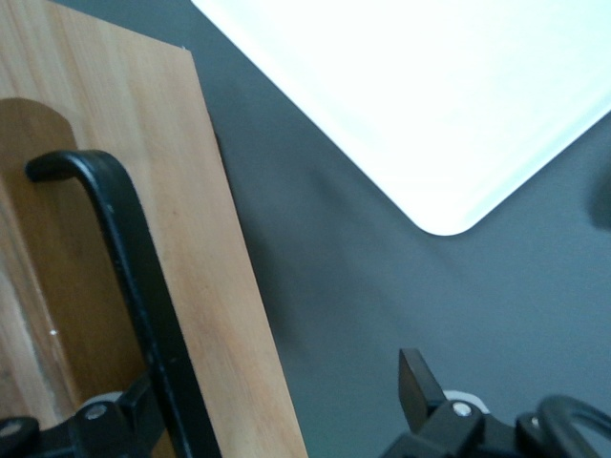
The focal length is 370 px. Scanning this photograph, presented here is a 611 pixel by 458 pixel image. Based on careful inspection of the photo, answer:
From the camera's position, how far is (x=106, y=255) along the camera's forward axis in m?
0.15

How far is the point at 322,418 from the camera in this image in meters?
0.43

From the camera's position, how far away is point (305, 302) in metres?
0.41

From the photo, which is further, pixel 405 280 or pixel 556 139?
pixel 405 280

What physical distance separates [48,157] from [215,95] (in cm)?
29.9

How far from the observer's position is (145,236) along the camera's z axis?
0.391ft

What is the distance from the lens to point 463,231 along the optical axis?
32.2 cm

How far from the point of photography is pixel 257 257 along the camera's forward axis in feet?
1.38

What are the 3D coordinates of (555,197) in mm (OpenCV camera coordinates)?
(195, -26, 290)

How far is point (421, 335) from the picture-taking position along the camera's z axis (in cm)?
36.1

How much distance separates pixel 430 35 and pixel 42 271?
310mm

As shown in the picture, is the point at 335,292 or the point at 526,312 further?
the point at 335,292

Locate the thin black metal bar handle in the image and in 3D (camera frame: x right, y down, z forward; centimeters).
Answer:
(135,277), at (-5.3, 1.5, 11.2)

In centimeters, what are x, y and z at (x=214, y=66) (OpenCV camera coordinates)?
(-10.1, -17.3, 38.7)

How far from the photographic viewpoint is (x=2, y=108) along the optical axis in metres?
0.13

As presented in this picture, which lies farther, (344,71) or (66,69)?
(344,71)

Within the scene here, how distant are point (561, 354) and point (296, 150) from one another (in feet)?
0.99

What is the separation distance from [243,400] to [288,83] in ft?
0.92
